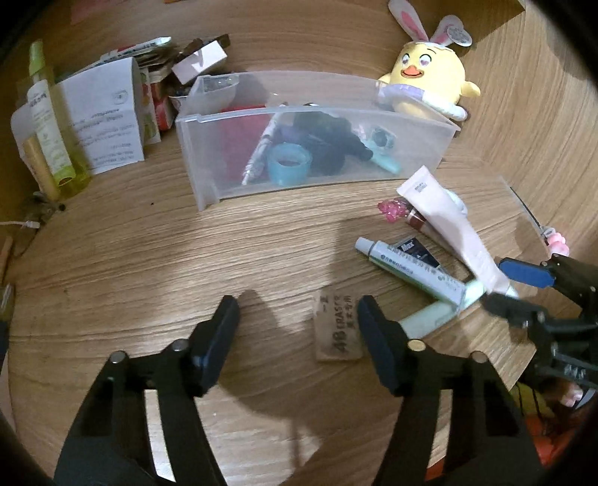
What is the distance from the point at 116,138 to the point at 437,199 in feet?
1.096

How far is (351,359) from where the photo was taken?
0.109m

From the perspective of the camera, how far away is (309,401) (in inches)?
3.78

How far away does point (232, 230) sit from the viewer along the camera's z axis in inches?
6.39

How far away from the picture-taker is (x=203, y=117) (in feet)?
0.382

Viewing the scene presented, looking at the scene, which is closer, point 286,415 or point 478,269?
point 286,415

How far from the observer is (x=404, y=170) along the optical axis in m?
0.213

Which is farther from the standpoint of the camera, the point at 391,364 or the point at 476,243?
the point at 476,243

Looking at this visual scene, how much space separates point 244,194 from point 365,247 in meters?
0.104

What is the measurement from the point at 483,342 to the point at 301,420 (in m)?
0.136

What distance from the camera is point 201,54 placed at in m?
0.209

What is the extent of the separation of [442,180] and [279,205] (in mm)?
206

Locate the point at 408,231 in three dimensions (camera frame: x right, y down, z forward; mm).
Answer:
(91, -8, 176)

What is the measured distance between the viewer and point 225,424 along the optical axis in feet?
0.273

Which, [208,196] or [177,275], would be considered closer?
[177,275]

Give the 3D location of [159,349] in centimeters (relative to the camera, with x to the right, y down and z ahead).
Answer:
(-8.0, 6.1, 10.3)

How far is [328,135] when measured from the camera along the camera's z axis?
158mm

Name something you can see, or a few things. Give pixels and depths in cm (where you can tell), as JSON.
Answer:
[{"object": "bottle", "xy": [49, 123]}, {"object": "white-green tube", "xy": [407, 269], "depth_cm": 13.0}, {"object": "clear bin", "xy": [318, 116]}, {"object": "pale green tube", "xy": [430, 318], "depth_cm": 10.9}, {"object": "brown eraser", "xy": [338, 329], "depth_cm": 12.2}]
